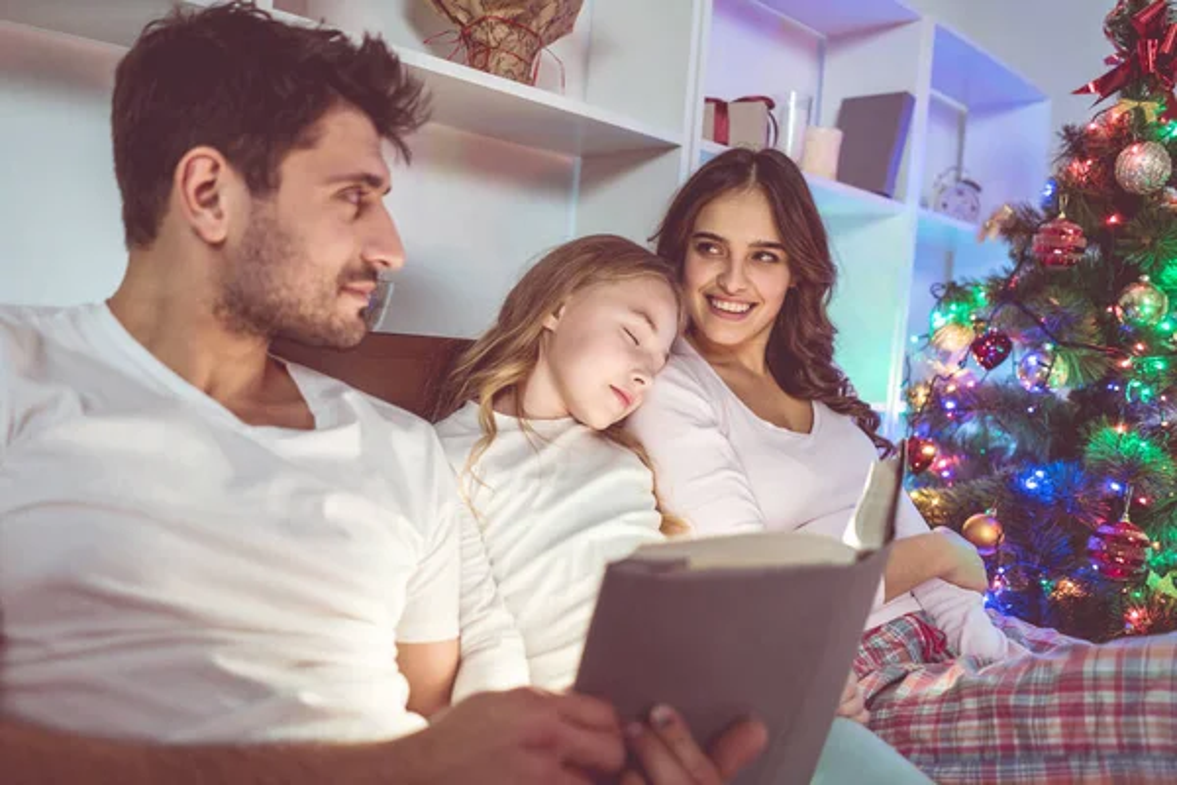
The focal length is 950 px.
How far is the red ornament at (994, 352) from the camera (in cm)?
198.3
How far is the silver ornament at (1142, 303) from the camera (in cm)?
184.9
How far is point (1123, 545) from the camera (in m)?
1.82
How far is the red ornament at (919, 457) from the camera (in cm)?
207.4
